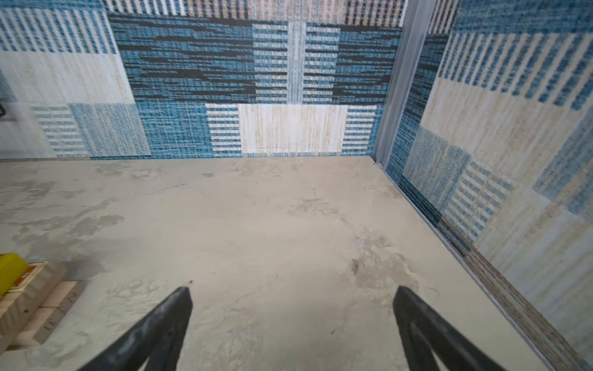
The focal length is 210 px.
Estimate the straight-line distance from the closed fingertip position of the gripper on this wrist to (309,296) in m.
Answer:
0.15

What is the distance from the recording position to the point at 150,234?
0.963ft

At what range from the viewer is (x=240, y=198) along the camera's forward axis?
0.36 meters

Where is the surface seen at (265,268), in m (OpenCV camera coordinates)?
(-0.034, 0.099, 0.258)

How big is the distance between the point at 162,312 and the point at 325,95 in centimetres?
47.5

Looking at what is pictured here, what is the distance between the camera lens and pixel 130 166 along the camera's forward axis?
0.43m

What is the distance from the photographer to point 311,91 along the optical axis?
18.40 inches

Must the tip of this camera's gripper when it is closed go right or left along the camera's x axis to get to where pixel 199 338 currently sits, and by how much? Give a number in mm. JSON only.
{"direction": "left", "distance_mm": 87}

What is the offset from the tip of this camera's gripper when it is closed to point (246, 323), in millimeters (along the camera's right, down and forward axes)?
(-46, 81, 114)

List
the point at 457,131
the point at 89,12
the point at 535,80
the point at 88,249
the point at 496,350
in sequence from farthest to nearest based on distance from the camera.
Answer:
the point at 89,12 > the point at 457,131 > the point at 88,249 > the point at 535,80 > the point at 496,350

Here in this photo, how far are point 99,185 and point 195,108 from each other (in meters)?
0.22

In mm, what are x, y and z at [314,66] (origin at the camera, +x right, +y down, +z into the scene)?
(46, -230, 443)

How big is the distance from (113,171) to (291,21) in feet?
1.46

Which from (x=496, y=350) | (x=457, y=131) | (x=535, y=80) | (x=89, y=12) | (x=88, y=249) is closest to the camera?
(x=496, y=350)

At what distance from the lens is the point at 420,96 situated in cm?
41.7

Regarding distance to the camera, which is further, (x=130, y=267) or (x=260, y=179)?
(x=260, y=179)

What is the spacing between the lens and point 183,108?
0.46 m

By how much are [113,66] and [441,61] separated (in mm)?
610

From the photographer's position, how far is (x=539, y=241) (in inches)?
9.33

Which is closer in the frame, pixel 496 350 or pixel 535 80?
pixel 496 350

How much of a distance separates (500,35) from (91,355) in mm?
556

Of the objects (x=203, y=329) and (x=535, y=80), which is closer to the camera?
(x=203, y=329)

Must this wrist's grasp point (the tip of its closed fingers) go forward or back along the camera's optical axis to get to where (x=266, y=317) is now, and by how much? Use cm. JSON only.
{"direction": "forward", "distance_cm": 11.9}

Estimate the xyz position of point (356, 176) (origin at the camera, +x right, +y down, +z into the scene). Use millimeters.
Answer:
(133, -12, 440)

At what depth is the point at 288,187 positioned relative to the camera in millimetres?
397

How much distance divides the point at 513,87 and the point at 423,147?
16.3cm

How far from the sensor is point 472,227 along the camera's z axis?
0.32 m
